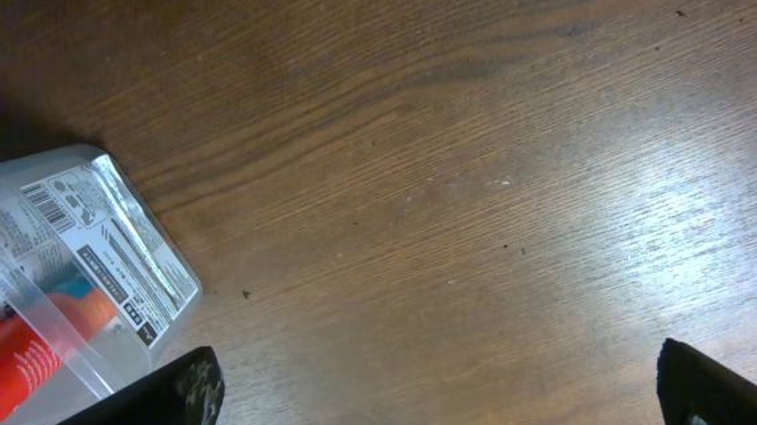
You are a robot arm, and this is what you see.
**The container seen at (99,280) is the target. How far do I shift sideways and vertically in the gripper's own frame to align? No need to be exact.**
15 centimetres to the left; 4 centimetres down.

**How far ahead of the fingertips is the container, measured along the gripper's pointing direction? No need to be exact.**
9 centimetres.

